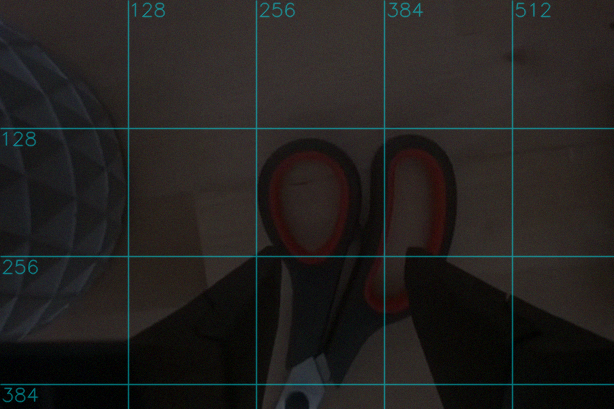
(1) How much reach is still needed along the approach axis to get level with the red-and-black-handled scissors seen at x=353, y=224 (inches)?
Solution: 1.5 in
